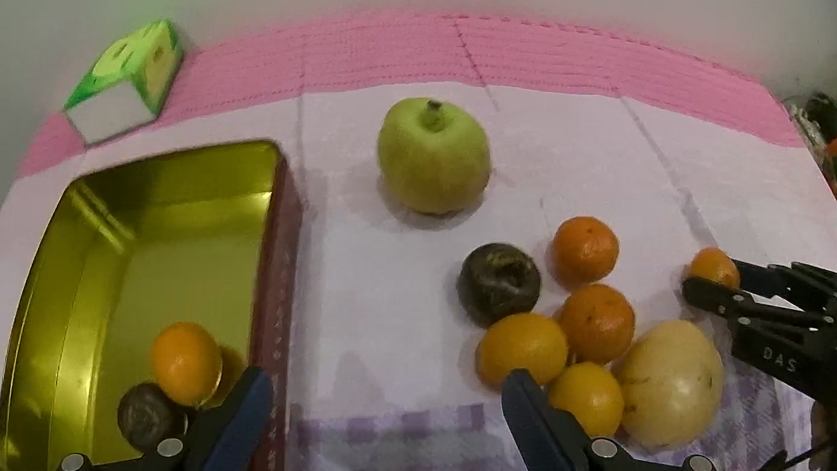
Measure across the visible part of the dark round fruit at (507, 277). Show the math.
True size: about 4.3 cm
Edges: (459, 296), (537, 266)
Size in pixels = sqrt((537 - 459)^2 + (296 - 266)^2) = 84 px
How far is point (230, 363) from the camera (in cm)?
17.7
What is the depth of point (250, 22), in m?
0.32
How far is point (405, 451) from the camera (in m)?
0.16
